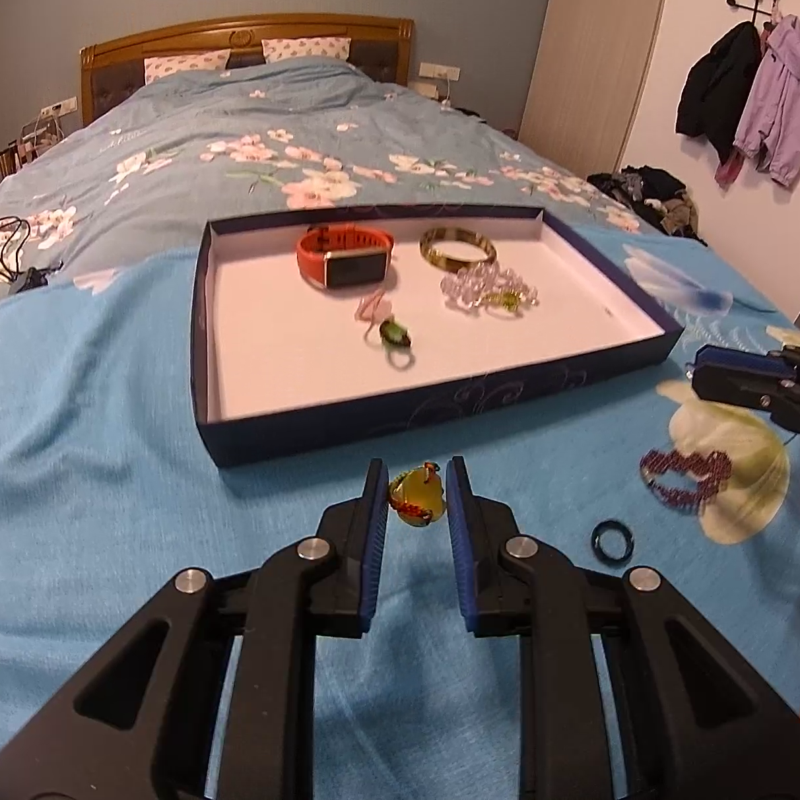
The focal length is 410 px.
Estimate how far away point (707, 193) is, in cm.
127.6
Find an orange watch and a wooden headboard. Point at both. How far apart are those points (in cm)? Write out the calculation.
Orange watch: at (334, 256), depth ~ 24.0 cm
Wooden headboard: at (382, 53), depth ~ 165.3 cm
Gap in the image plane ~ 157.1 cm
Depth gap = 165.3 - 24.0 = 141.3 cm
Total distance = sqrt(gap in the image plane**2 + depth gap**2) = sqrt(157.1**2 + 141.3**2) = 211.3 cm
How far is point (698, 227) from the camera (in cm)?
136.6
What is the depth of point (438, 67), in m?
1.889
